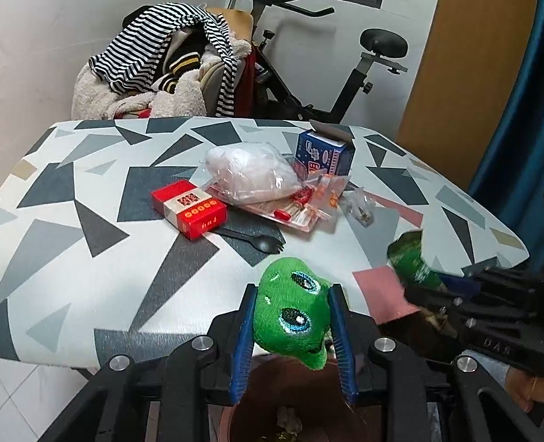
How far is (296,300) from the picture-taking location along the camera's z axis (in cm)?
10.9

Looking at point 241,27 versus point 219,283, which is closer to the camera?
point 219,283

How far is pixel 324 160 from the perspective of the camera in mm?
394

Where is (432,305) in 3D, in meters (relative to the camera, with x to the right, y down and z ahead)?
(0.121, 0.065, 0.180)

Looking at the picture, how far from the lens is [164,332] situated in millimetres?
219

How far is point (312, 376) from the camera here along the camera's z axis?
1.321 ft

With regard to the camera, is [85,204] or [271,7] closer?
[85,204]

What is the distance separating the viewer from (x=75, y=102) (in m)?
0.777

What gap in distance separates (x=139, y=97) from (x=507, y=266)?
3.514ft

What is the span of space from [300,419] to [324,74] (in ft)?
4.794

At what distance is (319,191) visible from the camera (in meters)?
0.350

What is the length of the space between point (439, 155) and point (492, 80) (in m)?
0.306

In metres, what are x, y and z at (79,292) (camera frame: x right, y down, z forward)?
(-0.195, 0.071, 0.226)

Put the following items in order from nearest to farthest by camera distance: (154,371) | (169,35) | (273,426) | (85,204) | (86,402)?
(86,402), (154,371), (85,204), (273,426), (169,35)

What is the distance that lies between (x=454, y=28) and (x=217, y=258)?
84.2 centimetres

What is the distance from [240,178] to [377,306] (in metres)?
0.211

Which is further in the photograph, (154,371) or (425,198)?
(425,198)

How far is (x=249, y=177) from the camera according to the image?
0.322 m

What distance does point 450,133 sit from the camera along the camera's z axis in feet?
2.252

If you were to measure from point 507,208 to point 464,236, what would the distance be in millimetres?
351

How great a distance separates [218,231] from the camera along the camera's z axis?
0.329 m

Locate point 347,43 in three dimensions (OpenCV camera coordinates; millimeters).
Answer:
(364, -894, 1168)

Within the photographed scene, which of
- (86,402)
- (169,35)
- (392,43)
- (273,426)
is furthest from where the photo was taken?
(392,43)
